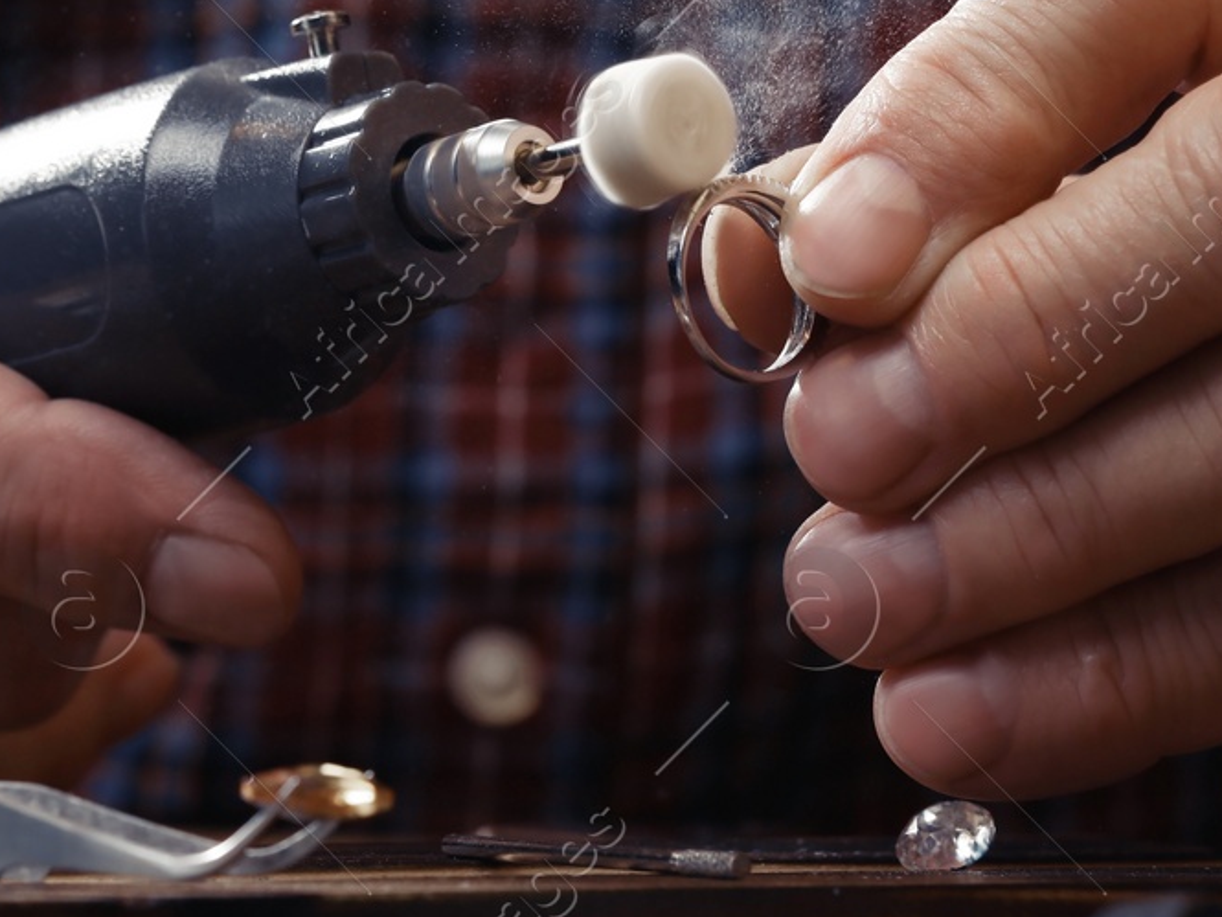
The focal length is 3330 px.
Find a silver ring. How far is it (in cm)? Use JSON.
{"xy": [684, 282], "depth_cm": 36.1}
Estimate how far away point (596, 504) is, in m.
0.507
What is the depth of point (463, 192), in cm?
34.7
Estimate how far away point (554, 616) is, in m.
0.508
